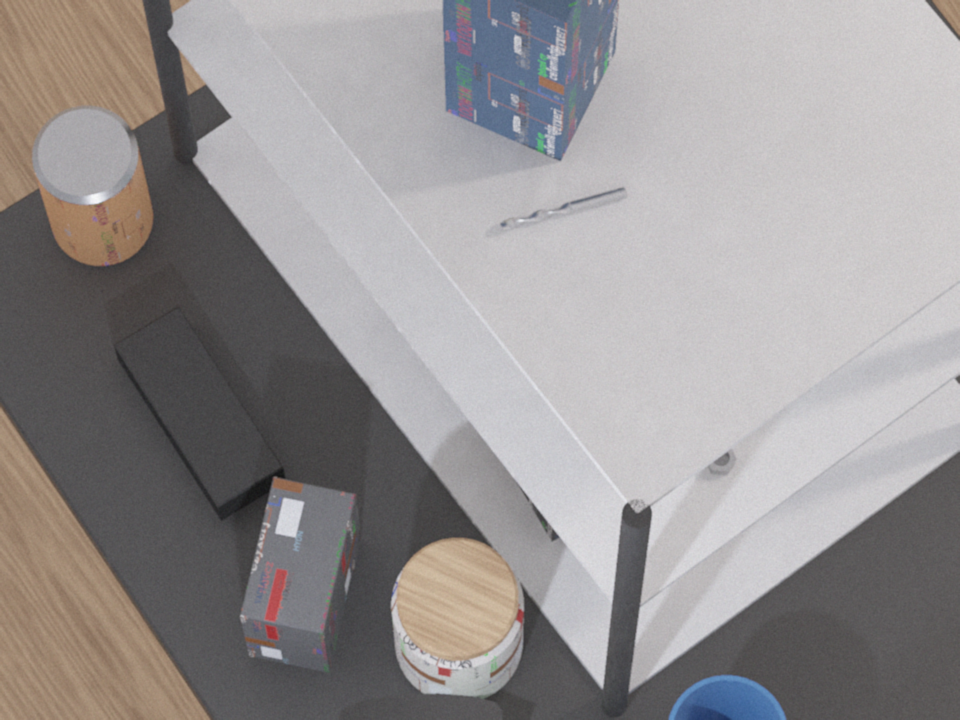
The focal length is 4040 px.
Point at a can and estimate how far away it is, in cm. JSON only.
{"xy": [93, 185], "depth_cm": 250.2}
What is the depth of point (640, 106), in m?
2.185
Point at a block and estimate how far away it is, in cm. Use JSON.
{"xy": [199, 413], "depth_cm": 254.9}
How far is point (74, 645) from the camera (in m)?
3.481
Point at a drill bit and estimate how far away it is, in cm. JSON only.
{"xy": [567, 208], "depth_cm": 216.2}
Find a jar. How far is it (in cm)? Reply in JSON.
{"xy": [458, 619], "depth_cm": 242.1}
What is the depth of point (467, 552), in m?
2.434
